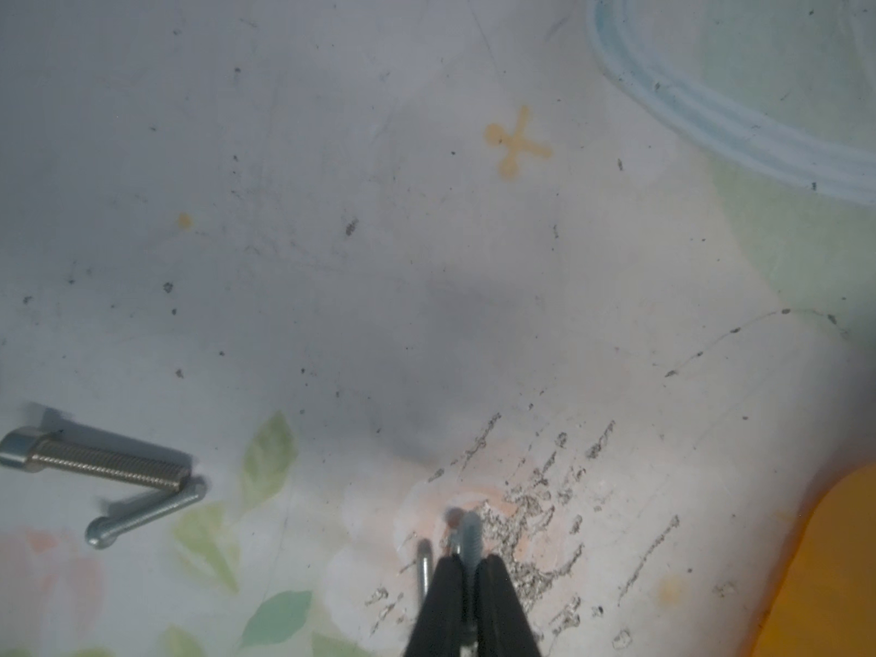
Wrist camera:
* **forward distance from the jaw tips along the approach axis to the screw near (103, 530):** 0.7 inches
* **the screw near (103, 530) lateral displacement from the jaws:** left by 4.5 inches
